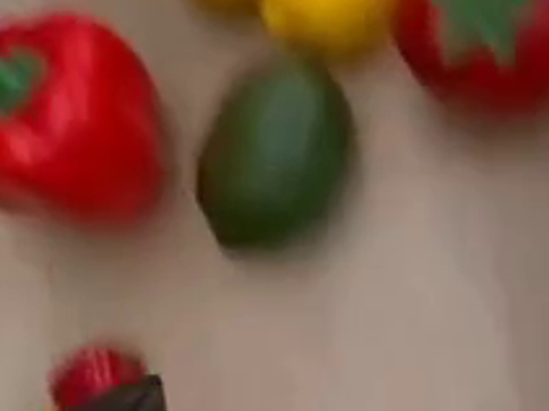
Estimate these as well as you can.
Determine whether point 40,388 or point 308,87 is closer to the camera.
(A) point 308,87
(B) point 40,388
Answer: A
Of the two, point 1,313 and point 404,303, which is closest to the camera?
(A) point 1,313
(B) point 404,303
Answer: B
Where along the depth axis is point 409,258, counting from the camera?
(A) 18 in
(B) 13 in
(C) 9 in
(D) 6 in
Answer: B
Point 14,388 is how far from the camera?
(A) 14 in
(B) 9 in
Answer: A
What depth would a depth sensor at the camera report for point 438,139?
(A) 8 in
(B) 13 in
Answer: B
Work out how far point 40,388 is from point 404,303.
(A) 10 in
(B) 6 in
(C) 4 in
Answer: B
